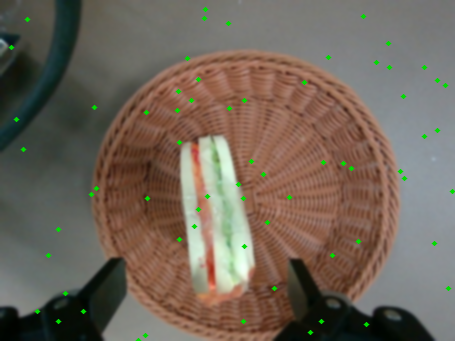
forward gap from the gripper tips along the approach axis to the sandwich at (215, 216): 65 mm
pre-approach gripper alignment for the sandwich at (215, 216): right by 1 mm / up by 7 mm
